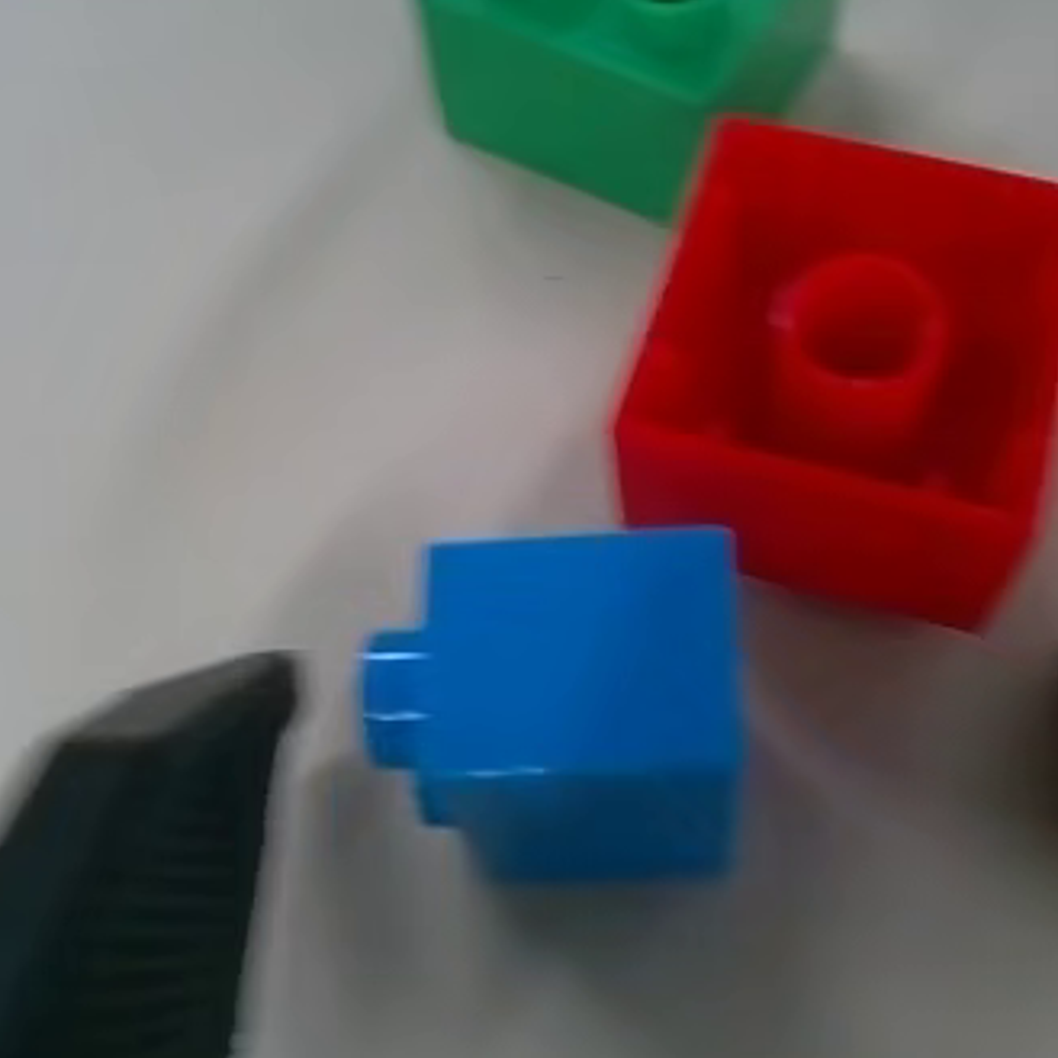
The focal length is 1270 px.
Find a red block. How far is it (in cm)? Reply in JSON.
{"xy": [850, 377], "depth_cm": 9.4}
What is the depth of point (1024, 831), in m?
0.101
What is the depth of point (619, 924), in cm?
10.1
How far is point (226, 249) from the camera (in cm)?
13.3
